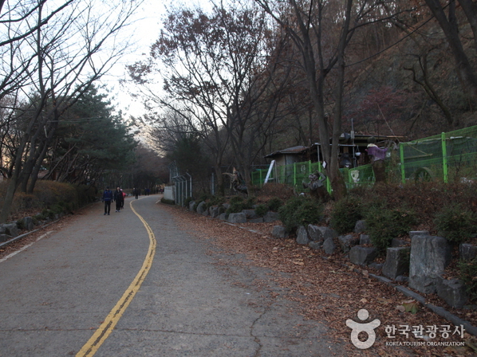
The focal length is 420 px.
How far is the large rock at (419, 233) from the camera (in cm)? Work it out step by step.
Opposite edges: (408, 235), (428, 231)
Physical span ≈ 33.6 cm
Apparent span = √((428 - 408)² + (235 - 231)²) = 20 px
Depth = focal length × physical span / apparent span = 420 × 33.6 / 20 = 705.6 cm
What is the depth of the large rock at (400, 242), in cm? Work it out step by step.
Opposite edges: (391, 242), (409, 242)
Physical span ≈ 31.8 cm
Apparent span = 409 - 391 = 18 px
Depth = focal length × physical span / apparent span = 420 × 31.8 / 18 = 742.0 cm
